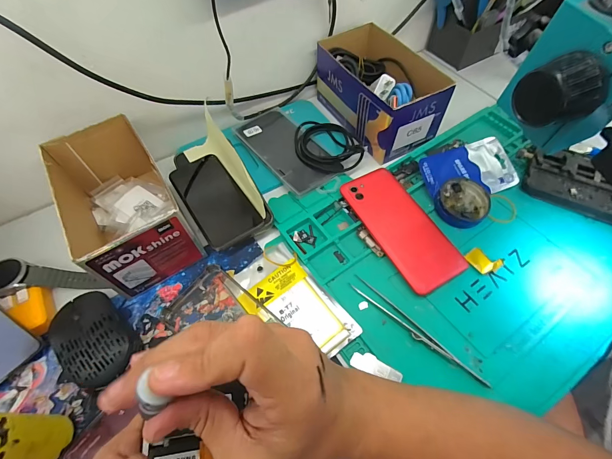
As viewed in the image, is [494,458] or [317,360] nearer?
[317,360]

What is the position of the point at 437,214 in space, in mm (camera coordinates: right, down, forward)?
(163, -19, 393)

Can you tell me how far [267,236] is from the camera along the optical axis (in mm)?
392

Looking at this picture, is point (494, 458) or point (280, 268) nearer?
point (494, 458)

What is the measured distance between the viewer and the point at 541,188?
1.311ft

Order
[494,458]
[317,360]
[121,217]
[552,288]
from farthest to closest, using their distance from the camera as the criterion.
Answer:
[121,217] > [552,288] > [494,458] > [317,360]

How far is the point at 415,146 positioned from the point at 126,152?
15.61 inches

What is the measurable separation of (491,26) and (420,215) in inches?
14.87

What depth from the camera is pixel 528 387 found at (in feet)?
0.97

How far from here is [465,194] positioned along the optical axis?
40.6 cm

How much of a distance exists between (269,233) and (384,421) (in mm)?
245

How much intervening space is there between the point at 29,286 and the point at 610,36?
560mm

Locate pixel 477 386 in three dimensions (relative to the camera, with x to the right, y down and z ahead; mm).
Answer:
(158, 146, 292)

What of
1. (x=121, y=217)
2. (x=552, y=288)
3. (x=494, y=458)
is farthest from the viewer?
(x=121, y=217)

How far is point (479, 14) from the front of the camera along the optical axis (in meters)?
0.52

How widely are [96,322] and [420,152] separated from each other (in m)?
0.44

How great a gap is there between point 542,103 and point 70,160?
0.48 meters

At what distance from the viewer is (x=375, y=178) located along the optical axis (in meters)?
0.41

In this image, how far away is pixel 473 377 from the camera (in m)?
0.29

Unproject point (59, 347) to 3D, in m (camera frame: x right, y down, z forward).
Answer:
(-0.231, 0.110, 0.296)

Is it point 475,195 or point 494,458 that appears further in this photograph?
point 475,195

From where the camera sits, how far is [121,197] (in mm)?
397

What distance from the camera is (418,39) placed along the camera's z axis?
0.59 m
